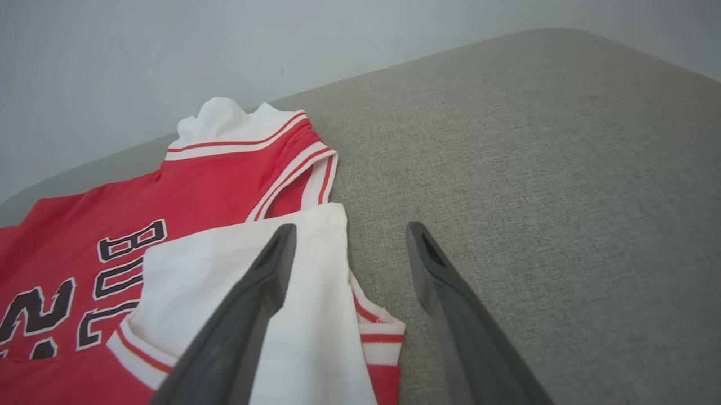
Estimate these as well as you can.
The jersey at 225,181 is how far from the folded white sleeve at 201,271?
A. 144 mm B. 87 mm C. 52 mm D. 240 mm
B.
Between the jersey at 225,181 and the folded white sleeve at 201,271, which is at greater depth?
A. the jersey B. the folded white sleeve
A.
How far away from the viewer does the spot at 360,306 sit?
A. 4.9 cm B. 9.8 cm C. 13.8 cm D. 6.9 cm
C.
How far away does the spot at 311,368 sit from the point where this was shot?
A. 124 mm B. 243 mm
A.
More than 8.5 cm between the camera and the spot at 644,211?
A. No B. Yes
B.
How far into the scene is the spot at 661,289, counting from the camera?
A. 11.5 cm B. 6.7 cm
A.
